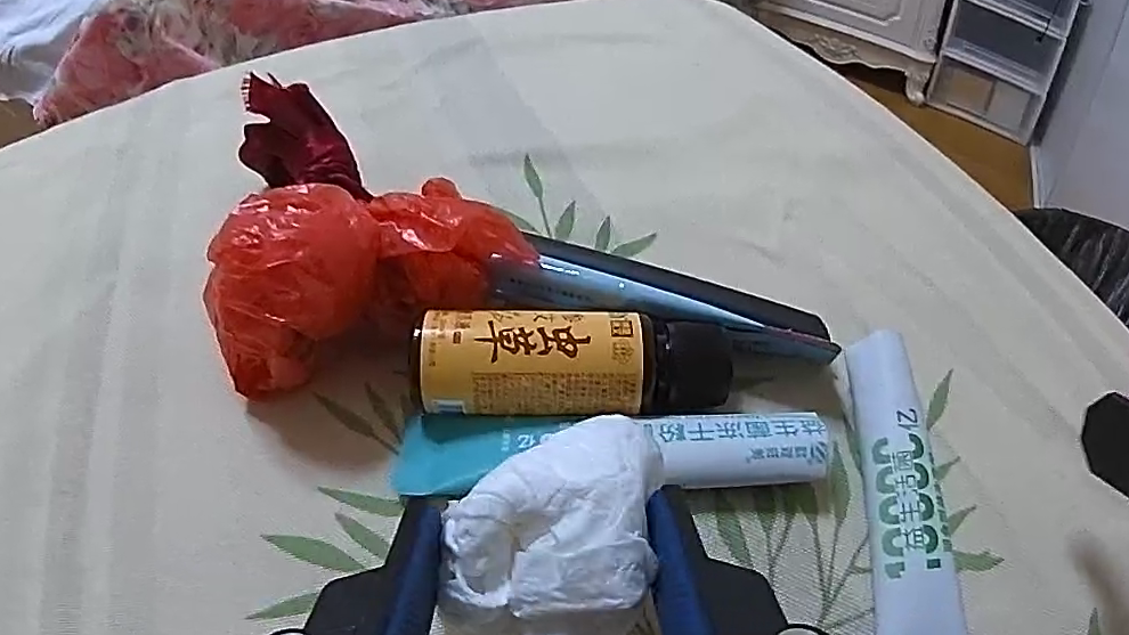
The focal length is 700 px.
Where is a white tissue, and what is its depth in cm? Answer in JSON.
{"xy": [547, 556], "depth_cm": 10.4}
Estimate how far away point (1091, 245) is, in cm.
34.3
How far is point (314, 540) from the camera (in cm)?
14.1
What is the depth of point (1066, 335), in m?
0.177
